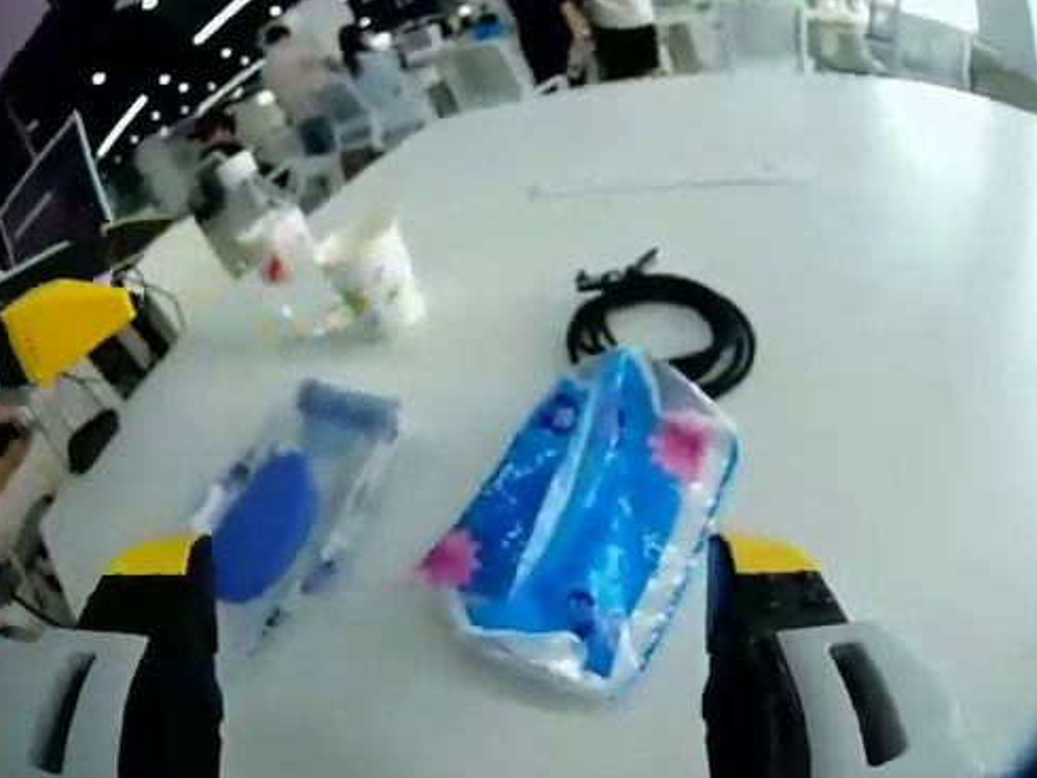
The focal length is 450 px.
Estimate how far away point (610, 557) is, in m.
0.15
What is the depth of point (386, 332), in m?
0.34
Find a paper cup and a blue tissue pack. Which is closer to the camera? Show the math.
Paper cup: at (367, 261), depth ≈ 29.8 cm
Blue tissue pack: at (559, 571), depth ≈ 14.4 cm
Comparison: 14.4 < 29.8
Closer: blue tissue pack
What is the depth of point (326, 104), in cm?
258.2
